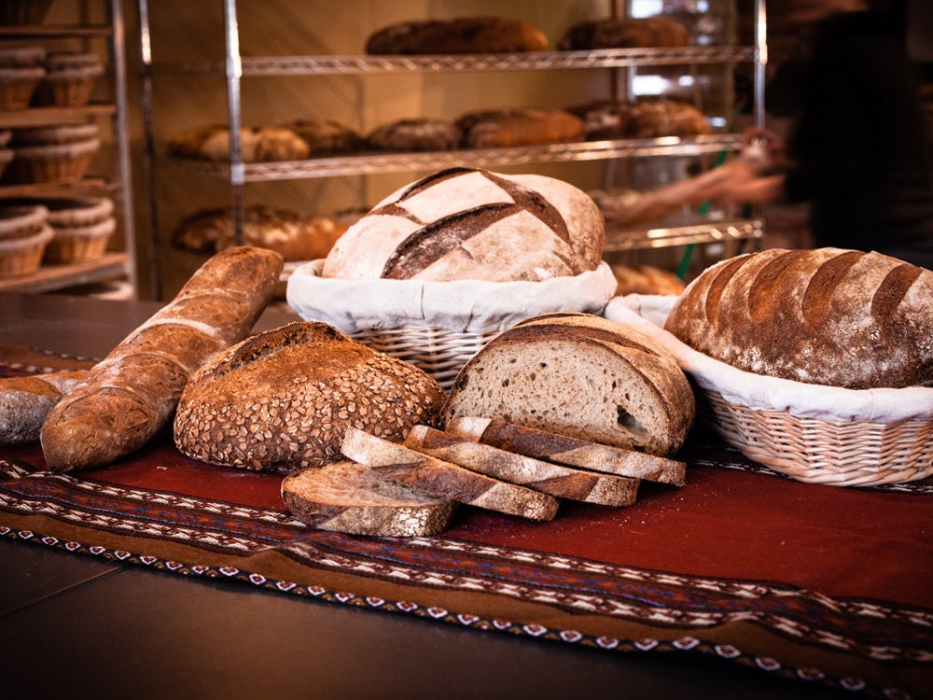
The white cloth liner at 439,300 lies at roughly 125.9 cm from the camera.
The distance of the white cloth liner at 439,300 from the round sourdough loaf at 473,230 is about 8.9 cm.
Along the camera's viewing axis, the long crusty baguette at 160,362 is 127.6 cm out.
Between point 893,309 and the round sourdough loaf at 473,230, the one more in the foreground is point 893,309.
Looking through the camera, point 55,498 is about 113.5 cm away.
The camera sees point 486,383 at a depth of 118.3 cm.
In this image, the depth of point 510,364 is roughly 118.0 cm.
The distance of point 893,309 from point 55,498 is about 60.9 cm.
